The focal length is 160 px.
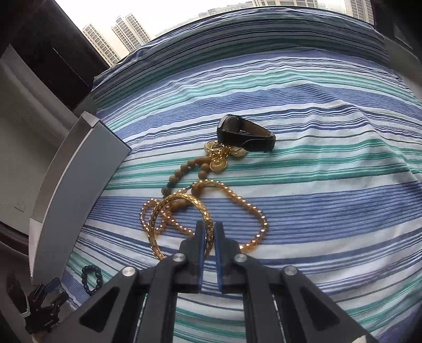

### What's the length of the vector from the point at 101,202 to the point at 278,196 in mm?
322

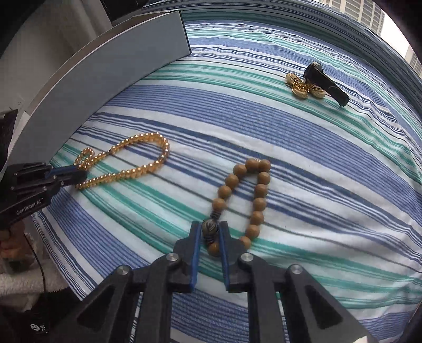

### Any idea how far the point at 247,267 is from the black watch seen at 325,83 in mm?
232

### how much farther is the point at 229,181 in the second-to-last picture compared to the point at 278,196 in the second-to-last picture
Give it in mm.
31

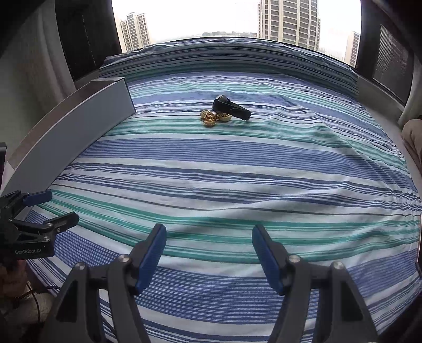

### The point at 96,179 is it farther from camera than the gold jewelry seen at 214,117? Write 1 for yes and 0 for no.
0

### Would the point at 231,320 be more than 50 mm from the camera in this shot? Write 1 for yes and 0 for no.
1

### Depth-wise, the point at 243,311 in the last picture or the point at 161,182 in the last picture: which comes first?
point at 243,311 in the last picture

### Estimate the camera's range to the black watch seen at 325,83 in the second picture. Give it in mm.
143

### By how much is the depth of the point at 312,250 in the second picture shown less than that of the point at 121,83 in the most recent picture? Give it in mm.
167

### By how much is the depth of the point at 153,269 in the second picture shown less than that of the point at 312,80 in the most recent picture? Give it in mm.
384

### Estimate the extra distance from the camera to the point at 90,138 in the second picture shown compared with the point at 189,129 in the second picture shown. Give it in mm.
26

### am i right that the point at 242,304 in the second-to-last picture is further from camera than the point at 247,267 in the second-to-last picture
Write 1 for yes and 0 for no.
1

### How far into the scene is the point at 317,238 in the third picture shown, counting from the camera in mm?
154

